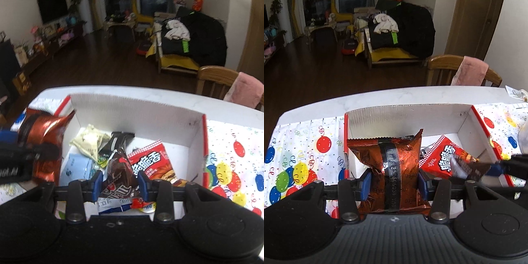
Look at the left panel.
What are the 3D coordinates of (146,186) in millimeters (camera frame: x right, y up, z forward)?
(11, -38, 101)

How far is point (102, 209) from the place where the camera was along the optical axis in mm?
237

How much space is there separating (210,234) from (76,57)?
117.38 inches

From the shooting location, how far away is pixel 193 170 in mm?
245

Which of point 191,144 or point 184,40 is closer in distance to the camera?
point 191,144

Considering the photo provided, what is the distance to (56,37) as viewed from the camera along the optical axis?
2452 mm

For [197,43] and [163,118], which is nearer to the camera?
[163,118]

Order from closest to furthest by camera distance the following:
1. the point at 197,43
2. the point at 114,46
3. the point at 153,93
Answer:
the point at 153,93 < the point at 197,43 < the point at 114,46

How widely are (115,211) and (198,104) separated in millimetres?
370

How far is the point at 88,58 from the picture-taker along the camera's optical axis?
7.680 ft

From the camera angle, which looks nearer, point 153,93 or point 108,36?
point 153,93

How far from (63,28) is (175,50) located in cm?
288.2

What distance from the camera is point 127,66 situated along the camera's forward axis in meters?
2.043

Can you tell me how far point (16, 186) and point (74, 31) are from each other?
13.288 ft

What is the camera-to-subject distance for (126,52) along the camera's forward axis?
2.421 meters

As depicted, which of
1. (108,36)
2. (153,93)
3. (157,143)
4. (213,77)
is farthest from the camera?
(108,36)

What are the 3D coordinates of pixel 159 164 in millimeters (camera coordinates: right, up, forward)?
(46, -52, 241)

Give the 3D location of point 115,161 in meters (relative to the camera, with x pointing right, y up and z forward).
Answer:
(-0.015, -0.028, 0.138)

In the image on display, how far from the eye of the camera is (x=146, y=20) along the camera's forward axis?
3354 millimetres

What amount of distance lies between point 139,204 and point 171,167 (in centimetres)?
7.6

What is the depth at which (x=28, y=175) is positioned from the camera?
8.4cm

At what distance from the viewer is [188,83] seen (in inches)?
68.15

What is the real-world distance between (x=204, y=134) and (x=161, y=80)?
5.570ft
